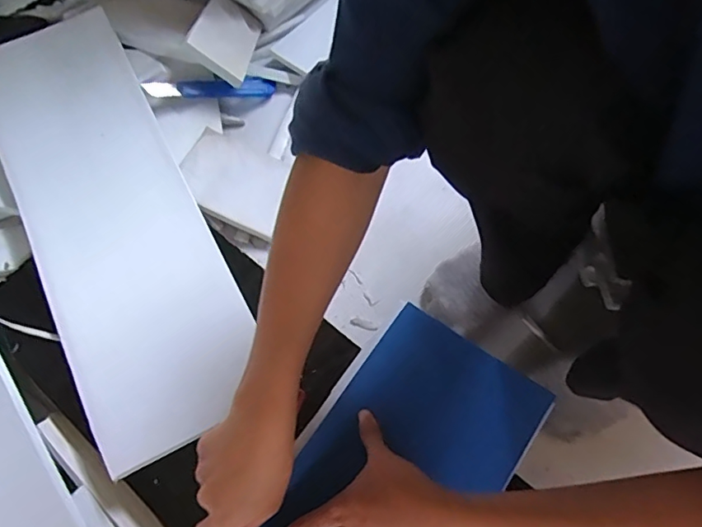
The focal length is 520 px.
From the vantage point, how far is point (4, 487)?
0.495 metres

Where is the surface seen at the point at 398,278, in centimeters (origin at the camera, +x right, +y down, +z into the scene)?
(5.4, 1.7, 59.2)

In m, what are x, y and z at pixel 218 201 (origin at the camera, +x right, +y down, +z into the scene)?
(-0.152, -0.071, 0.586)

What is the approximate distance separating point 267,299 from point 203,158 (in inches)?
12.25

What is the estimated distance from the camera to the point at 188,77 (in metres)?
0.627

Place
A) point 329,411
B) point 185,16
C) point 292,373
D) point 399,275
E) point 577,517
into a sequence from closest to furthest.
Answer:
point 577,517 → point 292,373 → point 329,411 → point 399,275 → point 185,16

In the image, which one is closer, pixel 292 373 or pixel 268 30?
pixel 292 373

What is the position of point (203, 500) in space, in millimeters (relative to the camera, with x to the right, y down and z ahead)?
(-106, 169, 366)

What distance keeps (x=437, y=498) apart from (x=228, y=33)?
589mm

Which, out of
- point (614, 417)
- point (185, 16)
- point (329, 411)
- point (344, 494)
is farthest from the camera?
point (185, 16)

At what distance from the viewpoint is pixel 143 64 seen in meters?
0.616

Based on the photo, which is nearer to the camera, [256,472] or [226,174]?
[256,472]

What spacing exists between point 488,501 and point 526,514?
0.027m

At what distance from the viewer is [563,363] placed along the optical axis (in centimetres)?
50.7

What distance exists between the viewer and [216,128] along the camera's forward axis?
2.123 feet

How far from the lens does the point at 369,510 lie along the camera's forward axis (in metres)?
0.373

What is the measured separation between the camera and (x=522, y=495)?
1.081ft

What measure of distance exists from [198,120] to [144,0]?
22.7cm

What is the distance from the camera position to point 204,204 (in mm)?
579

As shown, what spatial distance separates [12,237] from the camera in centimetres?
53.3

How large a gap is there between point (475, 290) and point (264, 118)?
13.74 inches

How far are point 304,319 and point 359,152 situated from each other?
117 millimetres

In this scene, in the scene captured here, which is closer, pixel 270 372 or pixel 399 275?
pixel 270 372
